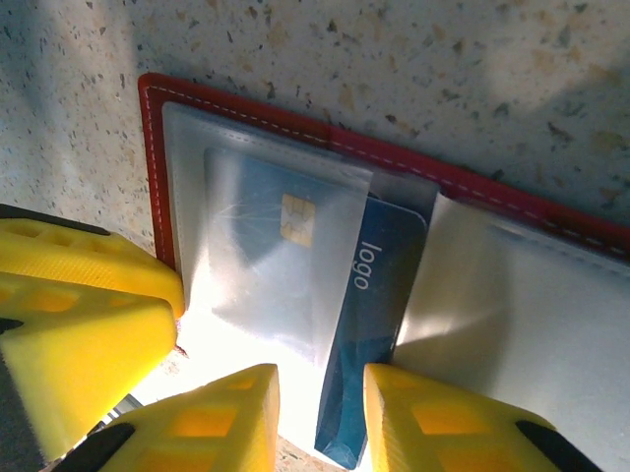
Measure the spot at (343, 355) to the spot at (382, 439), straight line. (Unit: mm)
About 27 mm.
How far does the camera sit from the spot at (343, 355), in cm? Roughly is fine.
About 10 cm.
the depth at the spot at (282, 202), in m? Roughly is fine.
About 0.09 m.
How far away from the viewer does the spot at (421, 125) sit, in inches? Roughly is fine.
About 3 in.
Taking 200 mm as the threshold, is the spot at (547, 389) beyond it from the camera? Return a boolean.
False
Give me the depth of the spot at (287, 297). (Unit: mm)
About 99 mm.
